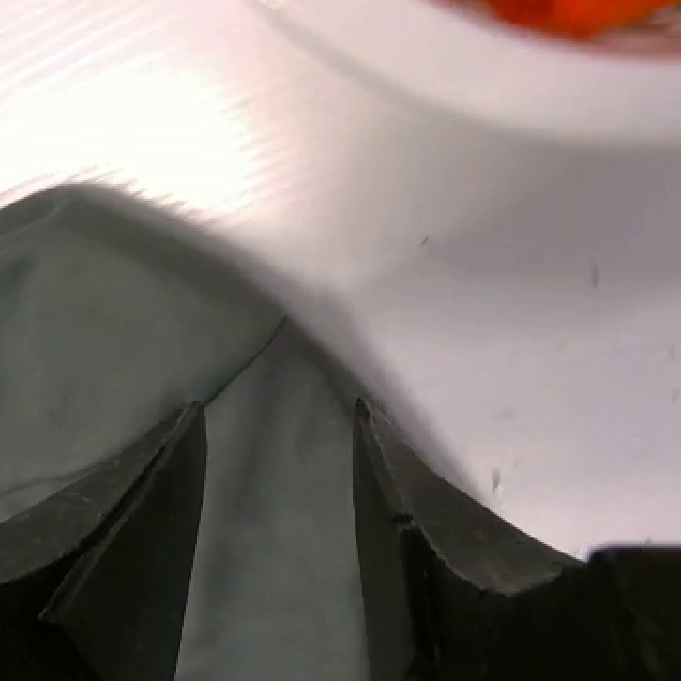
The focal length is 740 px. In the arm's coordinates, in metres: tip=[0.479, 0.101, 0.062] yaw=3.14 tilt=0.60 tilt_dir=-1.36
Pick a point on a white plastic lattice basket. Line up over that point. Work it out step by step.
White plastic lattice basket: at (494, 81)
Where the gripper would land: (307, 355)
Error right in the picture ≈ 0.035 m
Error up in the picture ≈ 0.063 m
Picture right, in the arm's axes = (cos(yaw), sin(yaw)) = (cos(3.14), sin(3.14)) = (-1.000, 0.002)
Picture up, in the arm's axes = (-sin(yaw), cos(yaw)) = (-0.002, -1.000)
Move = error right × picture right + error up × picture up = 0.035 × (-1.000, 0.002) + 0.063 × (-0.002, -1.000) = (-0.035, -0.063) m
Goal = tip + move = (0.479, 0.101) + (-0.035, -0.063) = (0.444, 0.038) m
Length of the move = √((-0.035)² + (-0.063)²) = 0.072 m
Lined up before moving (within 0.02 m)? 0.072 ≥ 0.02, so no
